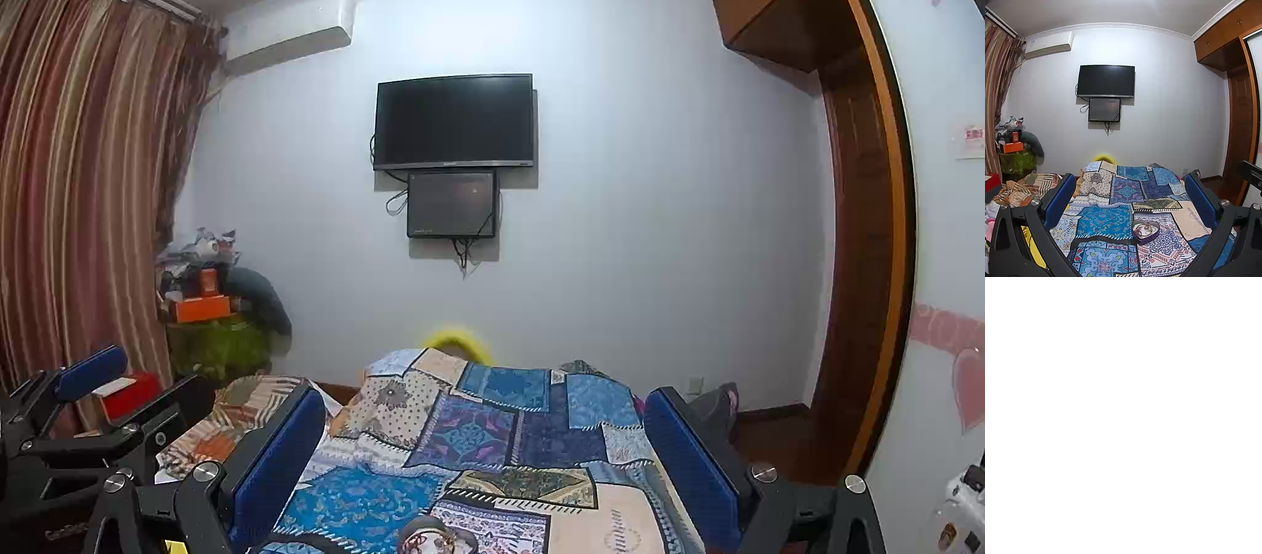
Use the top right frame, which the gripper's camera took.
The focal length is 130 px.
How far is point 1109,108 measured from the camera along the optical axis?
1.591 meters

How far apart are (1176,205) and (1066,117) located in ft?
5.313

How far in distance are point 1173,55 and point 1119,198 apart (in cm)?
202.6

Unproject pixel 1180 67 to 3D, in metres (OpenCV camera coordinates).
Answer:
(0.854, -1.081, 1.644)

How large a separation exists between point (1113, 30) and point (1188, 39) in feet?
4.240

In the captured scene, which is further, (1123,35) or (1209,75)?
(1209,75)

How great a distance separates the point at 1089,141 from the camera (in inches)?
66.65

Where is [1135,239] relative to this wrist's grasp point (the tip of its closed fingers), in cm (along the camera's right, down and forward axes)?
(2.9, 30.2, 20.9)

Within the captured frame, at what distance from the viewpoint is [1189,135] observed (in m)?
1.777

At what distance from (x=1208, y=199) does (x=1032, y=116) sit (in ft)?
6.925

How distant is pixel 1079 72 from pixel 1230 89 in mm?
2461

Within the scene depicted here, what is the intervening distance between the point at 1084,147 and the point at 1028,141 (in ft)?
2.574

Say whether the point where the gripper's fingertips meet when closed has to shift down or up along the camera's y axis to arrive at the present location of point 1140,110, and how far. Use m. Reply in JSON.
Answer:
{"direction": "up", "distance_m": 0.403}

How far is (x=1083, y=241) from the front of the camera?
32.6cm

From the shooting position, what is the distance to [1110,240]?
325 millimetres

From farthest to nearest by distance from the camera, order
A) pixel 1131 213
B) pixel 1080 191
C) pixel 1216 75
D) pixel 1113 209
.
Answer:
pixel 1216 75, pixel 1080 191, pixel 1113 209, pixel 1131 213

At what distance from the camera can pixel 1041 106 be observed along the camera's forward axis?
62.38 inches

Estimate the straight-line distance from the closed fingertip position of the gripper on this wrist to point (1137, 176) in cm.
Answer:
92.4

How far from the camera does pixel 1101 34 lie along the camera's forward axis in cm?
150.2

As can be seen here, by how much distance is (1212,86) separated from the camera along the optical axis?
1.710 metres

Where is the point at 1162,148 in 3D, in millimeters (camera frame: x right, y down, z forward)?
(542, 139, 1772)

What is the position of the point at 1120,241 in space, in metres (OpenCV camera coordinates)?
(-0.016, 0.339, 0.333)

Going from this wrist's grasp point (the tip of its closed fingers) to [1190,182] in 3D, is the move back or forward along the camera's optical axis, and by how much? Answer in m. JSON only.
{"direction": "back", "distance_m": 0.033}

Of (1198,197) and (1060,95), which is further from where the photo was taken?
(1060,95)

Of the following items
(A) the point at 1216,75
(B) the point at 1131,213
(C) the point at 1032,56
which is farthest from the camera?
(A) the point at 1216,75

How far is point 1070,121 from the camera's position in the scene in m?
1.643

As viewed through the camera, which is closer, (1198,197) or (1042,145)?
(1198,197)
